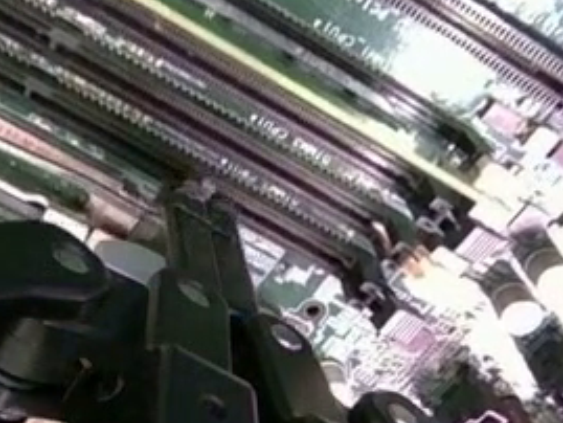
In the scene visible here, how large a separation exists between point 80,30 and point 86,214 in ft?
0.12

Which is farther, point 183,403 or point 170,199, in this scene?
point 170,199

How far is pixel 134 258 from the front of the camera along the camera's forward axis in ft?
0.43

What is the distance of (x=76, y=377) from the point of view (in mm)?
105

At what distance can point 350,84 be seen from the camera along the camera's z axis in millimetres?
154

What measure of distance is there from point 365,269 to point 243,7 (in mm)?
54

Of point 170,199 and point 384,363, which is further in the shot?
point 384,363

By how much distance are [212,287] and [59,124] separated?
1.81 inches

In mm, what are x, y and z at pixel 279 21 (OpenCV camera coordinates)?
(-1, -32, 149)

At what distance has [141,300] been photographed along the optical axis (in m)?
0.12

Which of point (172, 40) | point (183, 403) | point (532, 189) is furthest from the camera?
point (532, 189)

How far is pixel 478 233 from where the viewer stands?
0.497ft

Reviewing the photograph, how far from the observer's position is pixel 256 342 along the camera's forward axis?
122 mm

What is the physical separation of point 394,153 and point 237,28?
0.120ft

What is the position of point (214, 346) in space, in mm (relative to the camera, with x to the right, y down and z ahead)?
(-9, 18, 109)

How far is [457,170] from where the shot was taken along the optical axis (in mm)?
147

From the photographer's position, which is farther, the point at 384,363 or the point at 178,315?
the point at 384,363

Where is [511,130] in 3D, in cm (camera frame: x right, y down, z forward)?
(4.1, -1.4, 16.2)

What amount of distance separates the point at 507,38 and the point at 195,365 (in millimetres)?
81

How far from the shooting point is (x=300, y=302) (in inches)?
6.95

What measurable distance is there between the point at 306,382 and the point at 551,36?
0.08 m

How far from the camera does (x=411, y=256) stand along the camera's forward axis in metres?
0.16

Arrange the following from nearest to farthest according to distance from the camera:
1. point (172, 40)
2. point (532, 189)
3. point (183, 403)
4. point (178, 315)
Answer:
point (183, 403) → point (178, 315) → point (172, 40) → point (532, 189)
